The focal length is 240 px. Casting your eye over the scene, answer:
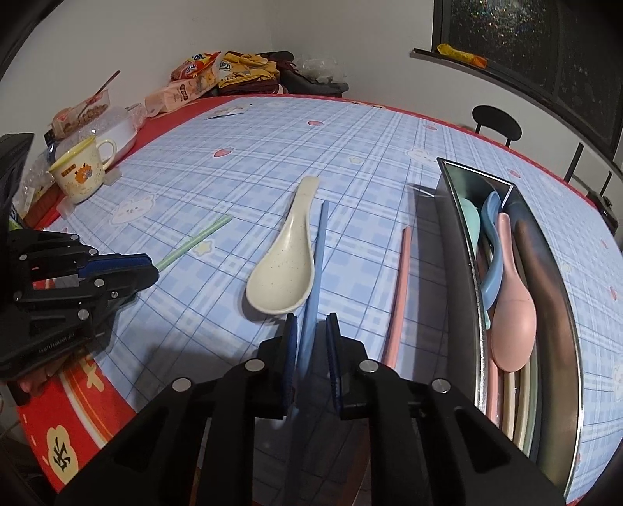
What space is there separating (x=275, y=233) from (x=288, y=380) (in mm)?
123

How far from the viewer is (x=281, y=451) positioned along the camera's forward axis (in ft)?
0.287

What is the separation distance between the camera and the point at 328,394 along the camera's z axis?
107 mm

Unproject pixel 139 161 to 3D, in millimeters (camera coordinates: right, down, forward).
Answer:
(-289, -165, 306)

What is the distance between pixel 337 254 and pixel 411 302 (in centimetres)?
6.0

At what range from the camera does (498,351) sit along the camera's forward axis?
0.332 feet

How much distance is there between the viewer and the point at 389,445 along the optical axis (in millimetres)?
44

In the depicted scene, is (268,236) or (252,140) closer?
(268,236)

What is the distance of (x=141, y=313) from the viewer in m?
0.135

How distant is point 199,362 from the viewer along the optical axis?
0.382 ft

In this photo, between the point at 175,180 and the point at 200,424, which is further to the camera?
the point at 175,180

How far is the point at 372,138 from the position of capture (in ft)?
1.005

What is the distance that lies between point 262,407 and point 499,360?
0.437 feet

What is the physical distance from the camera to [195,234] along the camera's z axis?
0.602 feet

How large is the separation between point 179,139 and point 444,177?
1.362ft

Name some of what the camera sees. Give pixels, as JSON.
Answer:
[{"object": "red table cover", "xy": [58, 452]}]

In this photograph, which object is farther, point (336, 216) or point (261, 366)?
point (336, 216)

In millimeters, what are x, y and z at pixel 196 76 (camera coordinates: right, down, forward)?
(-373, -603, 553)
